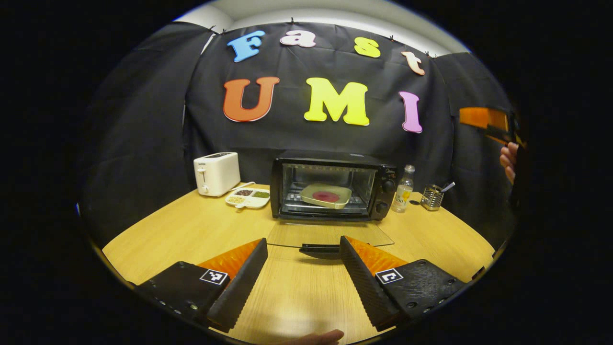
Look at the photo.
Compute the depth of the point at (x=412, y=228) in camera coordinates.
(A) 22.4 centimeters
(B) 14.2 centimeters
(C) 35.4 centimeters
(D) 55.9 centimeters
C
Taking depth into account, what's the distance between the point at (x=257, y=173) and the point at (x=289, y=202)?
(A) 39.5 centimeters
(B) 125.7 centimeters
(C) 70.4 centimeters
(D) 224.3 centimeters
A
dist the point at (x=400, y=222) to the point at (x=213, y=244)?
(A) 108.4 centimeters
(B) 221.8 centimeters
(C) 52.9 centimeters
C
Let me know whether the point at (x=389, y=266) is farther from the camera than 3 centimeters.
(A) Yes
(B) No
A
